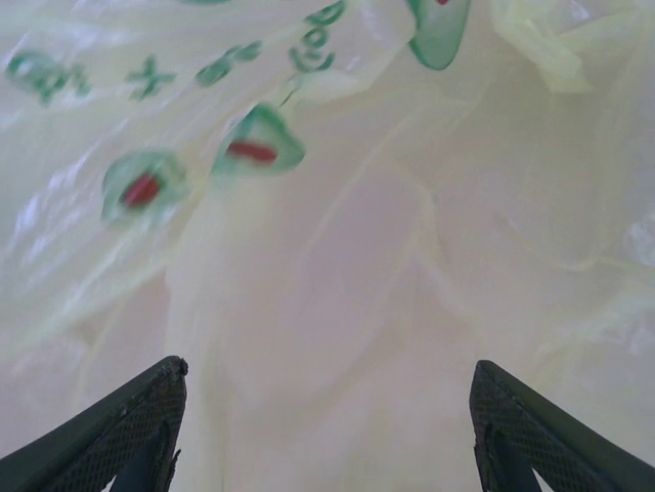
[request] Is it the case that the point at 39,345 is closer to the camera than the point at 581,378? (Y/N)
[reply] N
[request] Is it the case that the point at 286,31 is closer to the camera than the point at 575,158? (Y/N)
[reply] N
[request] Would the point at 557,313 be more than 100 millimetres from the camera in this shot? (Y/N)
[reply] Y
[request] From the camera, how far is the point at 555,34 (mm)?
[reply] 191 millimetres
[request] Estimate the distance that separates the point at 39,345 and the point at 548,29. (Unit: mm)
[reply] 307 millimetres
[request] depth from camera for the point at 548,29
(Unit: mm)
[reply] 192 millimetres
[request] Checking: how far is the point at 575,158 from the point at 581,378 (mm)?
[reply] 96 millimetres
